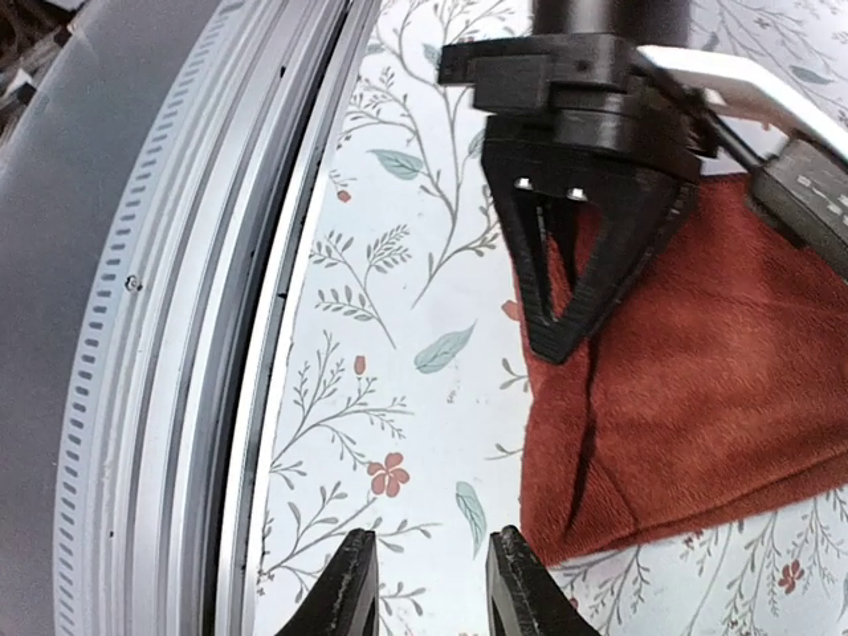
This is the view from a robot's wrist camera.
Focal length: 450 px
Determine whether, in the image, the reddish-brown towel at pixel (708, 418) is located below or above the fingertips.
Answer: above
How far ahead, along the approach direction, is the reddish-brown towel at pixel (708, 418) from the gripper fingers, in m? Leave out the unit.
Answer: 0.052
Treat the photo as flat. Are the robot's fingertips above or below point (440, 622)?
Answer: above
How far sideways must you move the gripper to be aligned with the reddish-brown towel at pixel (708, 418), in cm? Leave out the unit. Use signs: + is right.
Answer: 10.5
